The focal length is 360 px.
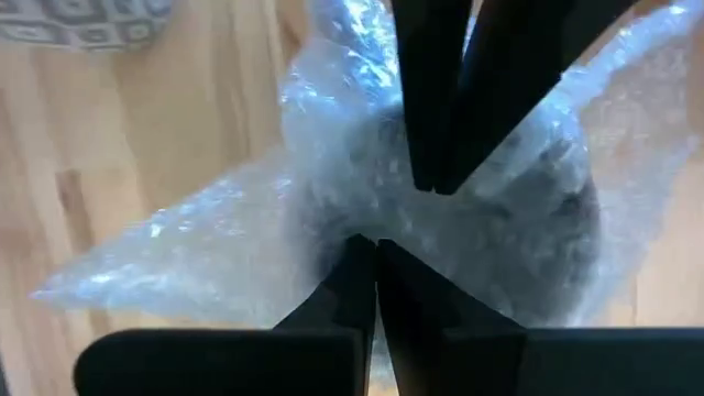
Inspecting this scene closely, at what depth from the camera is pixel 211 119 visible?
17.4 centimetres

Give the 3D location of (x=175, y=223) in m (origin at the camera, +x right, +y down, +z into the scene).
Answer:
(-0.088, 0.012, 0.178)

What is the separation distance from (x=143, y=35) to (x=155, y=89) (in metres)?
0.024

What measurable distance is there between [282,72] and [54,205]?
0.438 feet

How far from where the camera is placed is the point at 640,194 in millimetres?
182

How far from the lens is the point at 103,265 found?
182 mm

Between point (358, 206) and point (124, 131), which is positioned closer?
point (358, 206)

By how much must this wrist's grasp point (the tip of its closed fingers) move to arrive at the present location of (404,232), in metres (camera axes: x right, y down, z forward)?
(0.007, -0.007, 0.013)

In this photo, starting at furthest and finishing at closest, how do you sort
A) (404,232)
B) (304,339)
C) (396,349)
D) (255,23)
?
(255,23)
(404,232)
(396,349)
(304,339)

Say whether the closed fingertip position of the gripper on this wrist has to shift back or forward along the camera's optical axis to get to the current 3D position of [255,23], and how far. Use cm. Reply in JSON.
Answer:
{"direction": "forward", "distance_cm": 5.8}

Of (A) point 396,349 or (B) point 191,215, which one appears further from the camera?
(B) point 191,215

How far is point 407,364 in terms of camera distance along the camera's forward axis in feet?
0.241

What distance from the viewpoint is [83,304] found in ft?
0.609

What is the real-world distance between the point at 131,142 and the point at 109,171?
1.9 centimetres

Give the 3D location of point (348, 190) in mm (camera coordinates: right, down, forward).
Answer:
(-1, -3, 124)

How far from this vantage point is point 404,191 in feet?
0.398

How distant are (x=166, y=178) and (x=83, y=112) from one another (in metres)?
0.050

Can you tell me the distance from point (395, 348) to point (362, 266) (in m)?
0.021

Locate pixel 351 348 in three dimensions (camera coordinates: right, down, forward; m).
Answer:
(0.000, 0.015, 0.036)

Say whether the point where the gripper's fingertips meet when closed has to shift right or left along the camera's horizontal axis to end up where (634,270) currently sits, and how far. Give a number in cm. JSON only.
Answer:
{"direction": "right", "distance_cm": 13.9}

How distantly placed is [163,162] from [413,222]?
12.9 cm

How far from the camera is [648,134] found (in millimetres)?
177

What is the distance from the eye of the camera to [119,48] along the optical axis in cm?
16.6

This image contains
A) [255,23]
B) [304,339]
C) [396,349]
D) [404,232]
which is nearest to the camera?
[304,339]

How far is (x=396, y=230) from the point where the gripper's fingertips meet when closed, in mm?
16

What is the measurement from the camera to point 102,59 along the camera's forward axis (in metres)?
0.168

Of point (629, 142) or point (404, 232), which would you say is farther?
point (629, 142)
